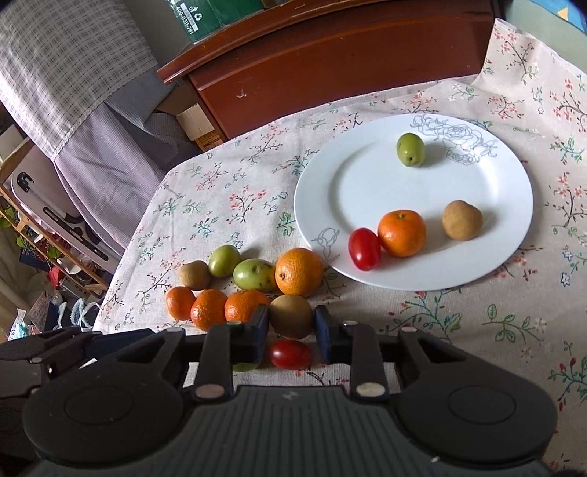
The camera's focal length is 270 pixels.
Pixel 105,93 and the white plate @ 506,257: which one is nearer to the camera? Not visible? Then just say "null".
white plate @ 506,257
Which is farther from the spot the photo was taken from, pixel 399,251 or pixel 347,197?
pixel 347,197
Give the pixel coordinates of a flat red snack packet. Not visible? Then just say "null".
null
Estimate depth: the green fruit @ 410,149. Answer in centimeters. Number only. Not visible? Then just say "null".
20.2
